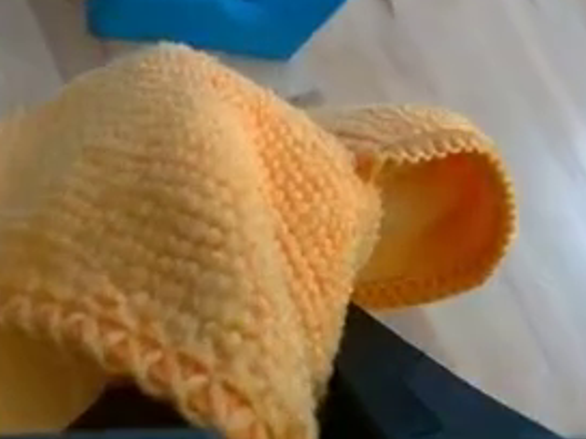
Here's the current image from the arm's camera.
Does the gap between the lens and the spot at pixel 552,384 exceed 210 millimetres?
yes
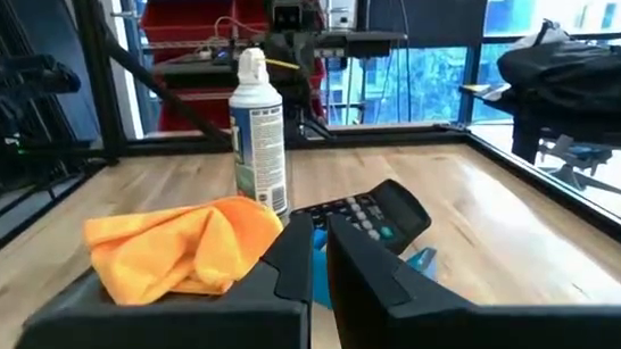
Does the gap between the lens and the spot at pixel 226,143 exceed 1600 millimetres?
no
